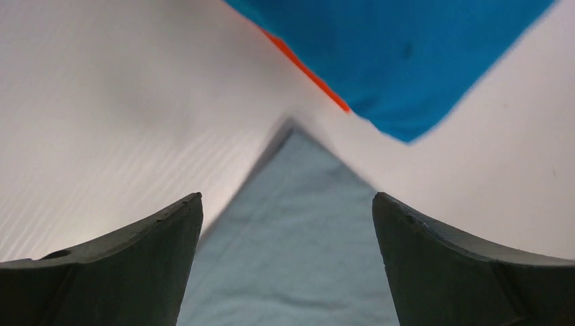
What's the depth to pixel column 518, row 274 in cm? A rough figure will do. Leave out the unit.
5
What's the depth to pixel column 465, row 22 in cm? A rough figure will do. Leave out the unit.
14
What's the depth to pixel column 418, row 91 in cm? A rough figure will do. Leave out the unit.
15
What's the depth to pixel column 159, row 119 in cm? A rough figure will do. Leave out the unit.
17
